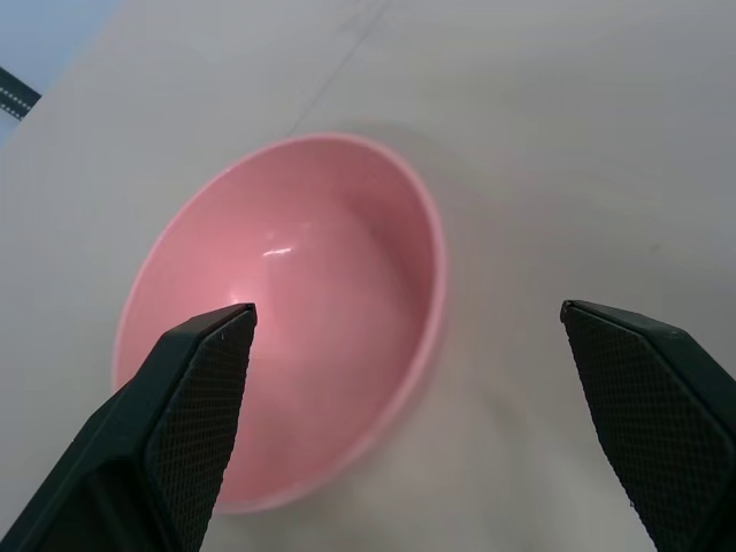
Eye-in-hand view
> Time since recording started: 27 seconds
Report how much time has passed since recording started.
27 seconds
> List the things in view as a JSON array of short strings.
["pink bowl", "pale surface", "black gripper fingers", "dark strip with light dashes"]
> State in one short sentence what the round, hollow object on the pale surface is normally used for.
It is normally used for holding food.
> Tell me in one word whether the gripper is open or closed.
Open
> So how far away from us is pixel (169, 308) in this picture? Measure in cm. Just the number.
20.3
